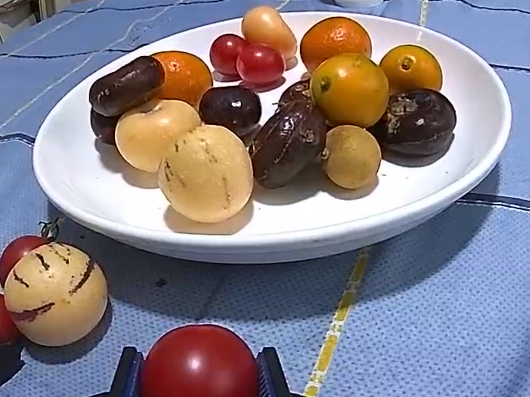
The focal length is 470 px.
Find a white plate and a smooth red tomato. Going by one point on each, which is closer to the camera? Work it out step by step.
White plate: at (62, 158), depth ≈ 24.4 cm
Smooth red tomato: at (262, 64), depth ≈ 28.2 cm
Depths: 24.4 < 28.2
Closer: white plate
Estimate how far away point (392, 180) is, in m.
0.204
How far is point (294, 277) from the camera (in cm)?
18.5
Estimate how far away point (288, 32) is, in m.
0.297
